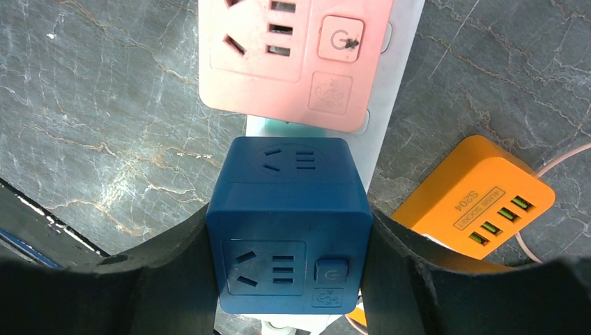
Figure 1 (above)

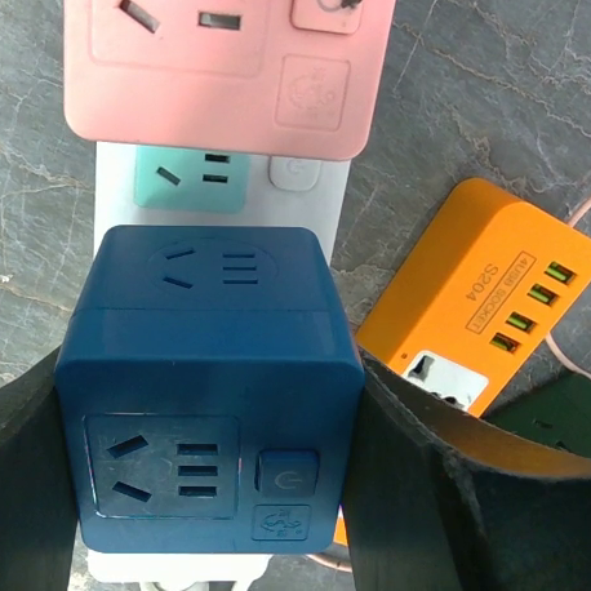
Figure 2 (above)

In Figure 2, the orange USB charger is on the right.
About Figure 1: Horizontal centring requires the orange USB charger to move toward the left.
